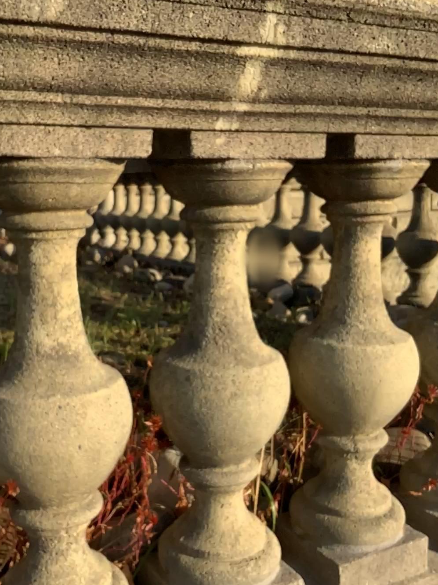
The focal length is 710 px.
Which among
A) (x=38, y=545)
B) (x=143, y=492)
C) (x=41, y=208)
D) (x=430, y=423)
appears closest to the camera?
(x=41, y=208)

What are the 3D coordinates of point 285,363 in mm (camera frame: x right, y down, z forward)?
(110, 118, 1176)

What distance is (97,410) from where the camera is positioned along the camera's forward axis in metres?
0.84

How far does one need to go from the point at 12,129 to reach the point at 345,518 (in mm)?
789

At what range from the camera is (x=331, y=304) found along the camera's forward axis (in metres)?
1.13

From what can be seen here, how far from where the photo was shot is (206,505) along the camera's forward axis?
1035 millimetres

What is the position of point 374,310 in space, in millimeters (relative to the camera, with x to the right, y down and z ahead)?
(244, 29, 1126)

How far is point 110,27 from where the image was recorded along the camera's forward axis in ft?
2.29

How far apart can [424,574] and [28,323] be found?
0.79 meters

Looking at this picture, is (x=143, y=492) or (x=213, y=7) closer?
(x=213, y=7)

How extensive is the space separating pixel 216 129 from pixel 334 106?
171 mm

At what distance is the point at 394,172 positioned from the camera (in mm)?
1048

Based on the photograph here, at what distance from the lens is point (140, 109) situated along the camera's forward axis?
79 cm

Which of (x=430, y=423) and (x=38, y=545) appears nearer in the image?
(x=38, y=545)

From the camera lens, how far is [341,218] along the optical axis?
110 centimetres

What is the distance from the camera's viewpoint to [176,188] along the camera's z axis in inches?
37.6

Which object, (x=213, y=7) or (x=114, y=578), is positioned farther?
(x=114, y=578)

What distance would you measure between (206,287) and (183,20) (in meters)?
0.36

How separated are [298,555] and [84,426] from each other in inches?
20.6

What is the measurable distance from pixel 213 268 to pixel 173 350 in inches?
5.3

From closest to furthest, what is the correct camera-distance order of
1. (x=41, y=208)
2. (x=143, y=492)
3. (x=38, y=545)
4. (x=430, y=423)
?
1. (x=41, y=208)
2. (x=38, y=545)
3. (x=143, y=492)
4. (x=430, y=423)

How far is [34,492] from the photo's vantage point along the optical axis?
853 mm

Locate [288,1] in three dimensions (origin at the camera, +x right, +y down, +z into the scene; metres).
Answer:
(0.08, -0.32, 0.78)
